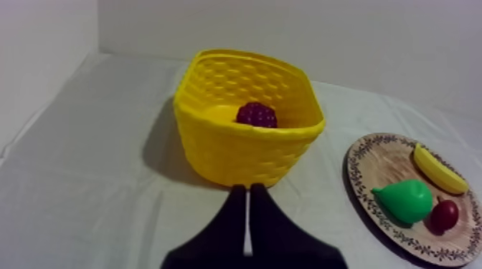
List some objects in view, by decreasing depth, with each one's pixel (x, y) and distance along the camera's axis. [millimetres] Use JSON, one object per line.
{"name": "brown patterned plate", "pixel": [376, 159], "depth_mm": 475}
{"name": "dark red toy fruit", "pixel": [253, 114], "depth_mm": 436}
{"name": "yellow toy banana", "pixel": [442, 176], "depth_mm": 429}
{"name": "dark red toy fruit", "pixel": [445, 215], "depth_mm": 336}
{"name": "green toy pear", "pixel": [409, 201], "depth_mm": 336}
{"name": "yellow basket", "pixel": [224, 152], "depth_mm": 320}

